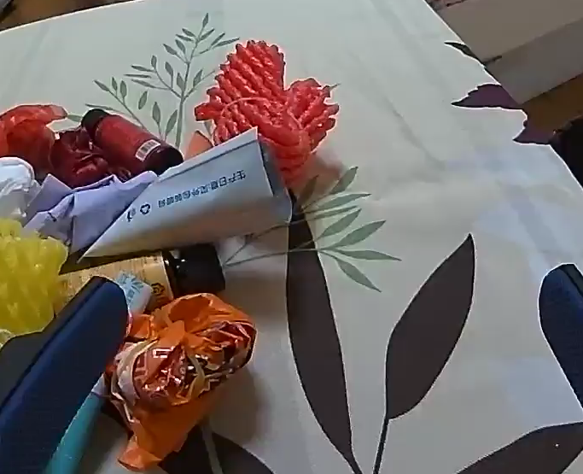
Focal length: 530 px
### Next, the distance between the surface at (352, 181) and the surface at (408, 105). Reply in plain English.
About 7.4 cm.

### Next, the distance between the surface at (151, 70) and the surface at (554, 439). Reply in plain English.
About 31.9 cm.

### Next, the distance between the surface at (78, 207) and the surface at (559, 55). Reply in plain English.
About 140.6 cm.

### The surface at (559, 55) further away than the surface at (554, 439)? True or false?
True

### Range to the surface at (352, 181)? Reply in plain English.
Around 25.6 cm.

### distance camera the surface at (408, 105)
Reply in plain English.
Looks like 29.6 cm.

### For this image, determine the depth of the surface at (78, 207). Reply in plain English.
It's about 21.3 cm away.

